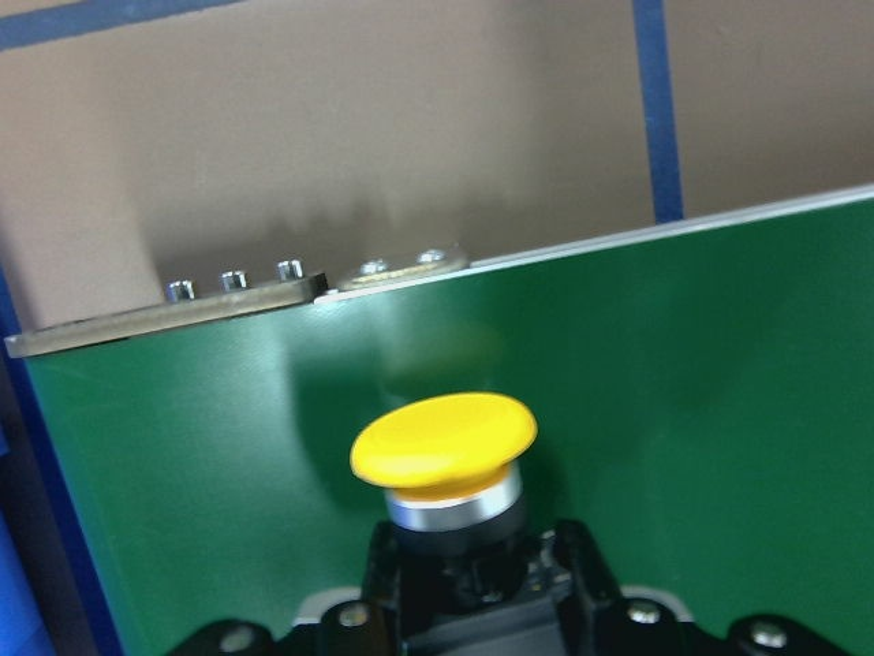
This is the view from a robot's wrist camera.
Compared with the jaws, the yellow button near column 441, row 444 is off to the left.
